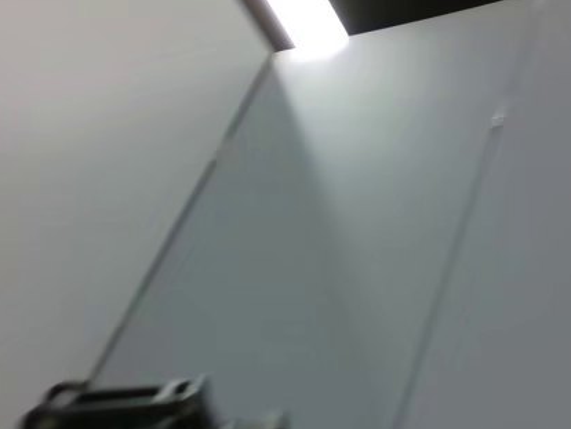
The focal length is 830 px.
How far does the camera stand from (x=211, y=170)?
1.116m

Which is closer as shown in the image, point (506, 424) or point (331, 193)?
point (506, 424)

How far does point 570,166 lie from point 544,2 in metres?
0.293

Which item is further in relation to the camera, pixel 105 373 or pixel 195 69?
pixel 195 69

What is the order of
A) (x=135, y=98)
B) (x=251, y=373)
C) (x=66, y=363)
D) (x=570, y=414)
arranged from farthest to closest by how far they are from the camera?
(x=135, y=98) → (x=66, y=363) → (x=251, y=373) → (x=570, y=414)

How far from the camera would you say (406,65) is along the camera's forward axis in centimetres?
105.3

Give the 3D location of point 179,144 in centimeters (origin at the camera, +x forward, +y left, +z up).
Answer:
(109.0, 13.6, 9.0)

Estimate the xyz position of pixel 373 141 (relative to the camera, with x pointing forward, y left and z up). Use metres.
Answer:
(0.979, -0.102, 0.085)

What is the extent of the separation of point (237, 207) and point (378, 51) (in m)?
0.286

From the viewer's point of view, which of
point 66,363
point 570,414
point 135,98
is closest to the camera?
point 570,414

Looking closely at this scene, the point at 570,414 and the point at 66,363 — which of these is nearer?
the point at 570,414

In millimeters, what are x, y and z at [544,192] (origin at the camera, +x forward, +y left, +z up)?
(784, -244, 21)

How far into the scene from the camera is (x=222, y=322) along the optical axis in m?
0.888

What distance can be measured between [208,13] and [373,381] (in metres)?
0.628

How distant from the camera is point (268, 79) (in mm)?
1209

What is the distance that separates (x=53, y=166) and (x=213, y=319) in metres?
0.244

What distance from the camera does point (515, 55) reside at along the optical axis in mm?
953

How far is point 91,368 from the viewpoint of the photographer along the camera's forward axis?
3.096 feet

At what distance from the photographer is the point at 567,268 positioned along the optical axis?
0.707 metres

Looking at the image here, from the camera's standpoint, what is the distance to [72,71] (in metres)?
0.967

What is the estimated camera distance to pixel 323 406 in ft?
2.418

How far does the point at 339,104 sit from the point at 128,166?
27.5 cm

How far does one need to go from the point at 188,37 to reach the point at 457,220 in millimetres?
488
